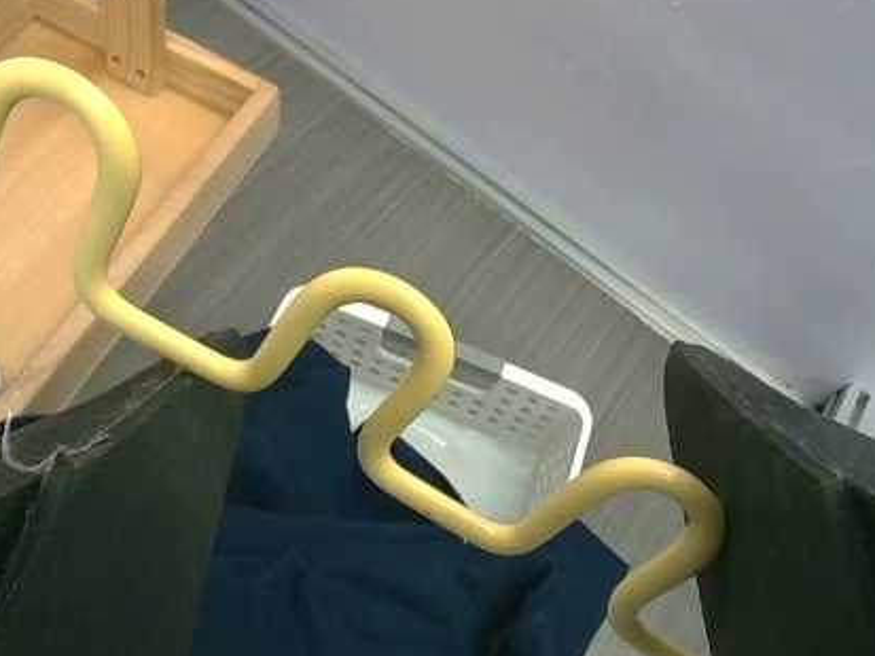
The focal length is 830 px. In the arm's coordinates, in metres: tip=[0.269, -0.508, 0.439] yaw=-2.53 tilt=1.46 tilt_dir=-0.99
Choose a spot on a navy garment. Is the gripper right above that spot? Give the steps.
Navy garment: at (363, 638)
Going straight down, the gripper lands at: (333, 604)
Error right in the picture ≈ 0.015 m
Error up in the picture ≈ -0.010 m
Picture right, in the arm's axes = (cos(yaw), sin(yaw)) = (cos(-2.53), sin(-2.53)) = (-0.819, -0.574)
Picture up, in the arm's axes = (-sin(yaw), cos(yaw)) = (0.574, -0.819)
Move = error right · picture right + error up · picture up = 0.015 · (-0.819, -0.574) + (-0.010) · (0.574, -0.819) = (-0.018, 0.000) m
New position = tip + move = (0.269, -0.508) + (-0.018, 0.000) = (0.251, -0.508) m
Length of the move = √((-0.018)² + 0.000²) = 0.018 m
Lined up (within 0.02 m)? 0.018 < 0.02, so yes
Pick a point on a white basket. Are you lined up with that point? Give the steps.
White basket: at (503, 430)
Going straight down, the gripper lands at: (333, 604)
Error right in the picture ≈ 0.118 m
Error up in the picture ≈ 0.148 m
Picture right, in the arm's axes = (cos(yaw), sin(yaw)) = (cos(-2.53), sin(-2.53)) = (-0.819, -0.574)
Picture up, in the arm's axes = (-sin(yaw), cos(yaw)) = (0.574, -0.819)
Move = error right · picture right + error up · picture up = 0.118 · (-0.819, -0.574) + 0.148 · (0.574, -0.819) = (-0.012, -0.189) m
New position = tip + move = (0.269, -0.508) + (-0.012, -0.189) = (0.257, -0.697) m
Length of the move = √((-0.012)² + (-0.189)²) = 0.189 m
Lined up (within 0.02 m)? 0.189 ≥ 0.02, so no
